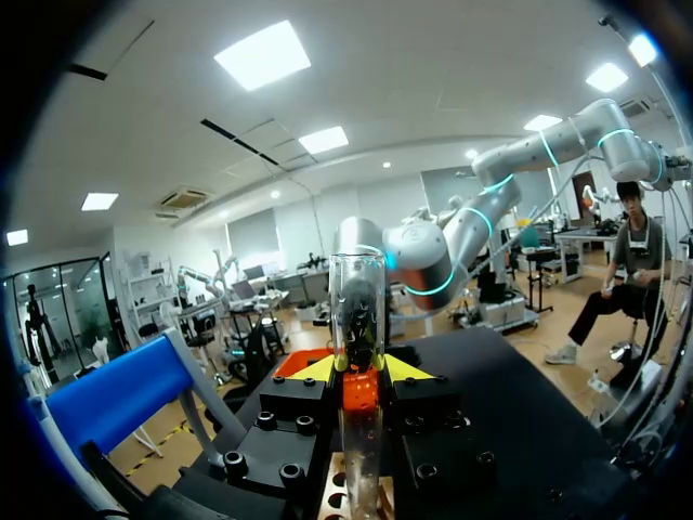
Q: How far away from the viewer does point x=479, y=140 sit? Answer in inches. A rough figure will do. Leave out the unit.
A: 124
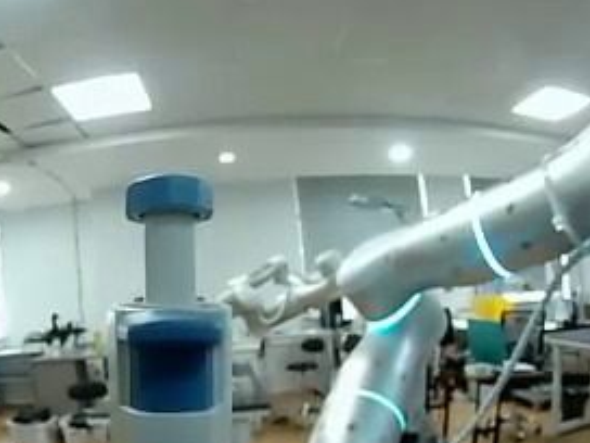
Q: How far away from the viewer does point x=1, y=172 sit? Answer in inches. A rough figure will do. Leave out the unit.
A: 141
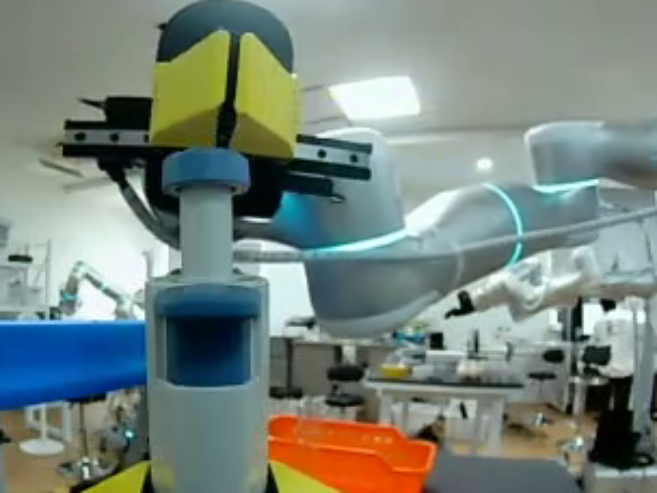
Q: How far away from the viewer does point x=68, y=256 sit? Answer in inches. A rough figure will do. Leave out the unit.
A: 198
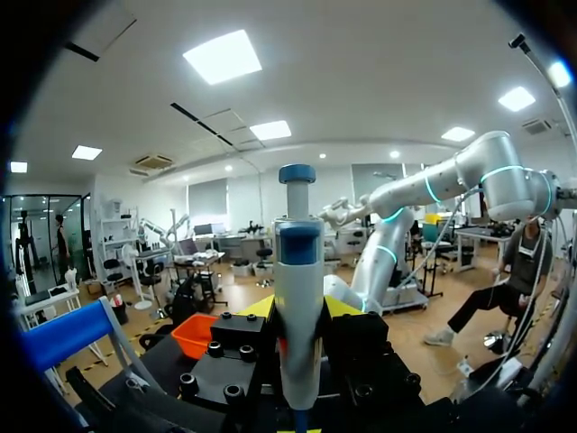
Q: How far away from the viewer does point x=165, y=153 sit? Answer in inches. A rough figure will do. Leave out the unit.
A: 115
